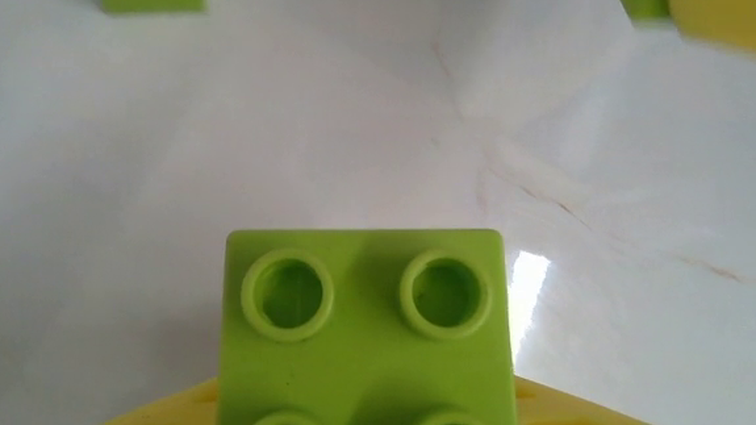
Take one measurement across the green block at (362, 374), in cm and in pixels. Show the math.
True span ≈ 3.0 cm
Edge pixels: (221, 374), (512, 374)
Span in the image = 512 - 221 = 291 px
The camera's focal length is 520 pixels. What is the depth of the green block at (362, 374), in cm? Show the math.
Depth = focal length · true span / span in the image = 520 · 3.0 / 291 = 5.4 cm
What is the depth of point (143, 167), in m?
0.16
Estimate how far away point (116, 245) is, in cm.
14.9
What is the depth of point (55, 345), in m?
0.14
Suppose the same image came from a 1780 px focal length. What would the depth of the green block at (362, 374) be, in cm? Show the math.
Depth = focal length · true span / span in the image = 1780 · 3.0 / 291 = 18.4 cm
